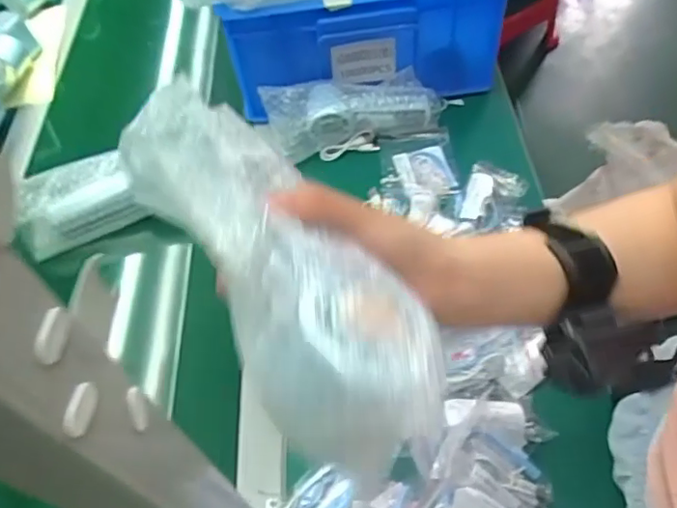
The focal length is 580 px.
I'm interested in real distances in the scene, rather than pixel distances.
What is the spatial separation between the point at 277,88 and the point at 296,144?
0.253 feet

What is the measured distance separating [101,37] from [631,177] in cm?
115.0

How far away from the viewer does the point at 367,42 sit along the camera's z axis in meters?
0.691

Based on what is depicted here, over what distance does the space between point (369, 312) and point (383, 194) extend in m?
0.445

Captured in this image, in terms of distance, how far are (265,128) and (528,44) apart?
162.9 cm

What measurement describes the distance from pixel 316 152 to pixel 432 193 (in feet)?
0.516

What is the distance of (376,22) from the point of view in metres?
0.660

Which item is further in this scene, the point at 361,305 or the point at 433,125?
the point at 433,125

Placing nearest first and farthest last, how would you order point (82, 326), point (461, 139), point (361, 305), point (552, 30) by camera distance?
1. point (82, 326)
2. point (361, 305)
3. point (461, 139)
4. point (552, 30)

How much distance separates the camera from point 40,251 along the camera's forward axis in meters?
0.670

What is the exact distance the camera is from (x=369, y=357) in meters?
0.213

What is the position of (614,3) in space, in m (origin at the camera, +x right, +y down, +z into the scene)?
(1.131, -1.027, 2.376)

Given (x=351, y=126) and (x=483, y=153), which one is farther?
(x=483, y=153)

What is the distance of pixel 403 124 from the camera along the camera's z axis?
72.0 cm

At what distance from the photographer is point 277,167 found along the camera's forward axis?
29.9 centimetres

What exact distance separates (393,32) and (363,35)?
1.37 inches

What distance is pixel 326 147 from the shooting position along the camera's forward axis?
0.723 metres

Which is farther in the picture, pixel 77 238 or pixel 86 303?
pixel 77 238

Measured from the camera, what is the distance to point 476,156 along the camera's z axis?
0.948 meters

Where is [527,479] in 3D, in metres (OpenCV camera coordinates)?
(0.156, 0.185, 0.477)

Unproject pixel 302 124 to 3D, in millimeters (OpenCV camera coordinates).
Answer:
(-43, -156, 695)

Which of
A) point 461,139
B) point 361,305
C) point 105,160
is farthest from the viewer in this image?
point 461,139

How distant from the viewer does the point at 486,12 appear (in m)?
0.680
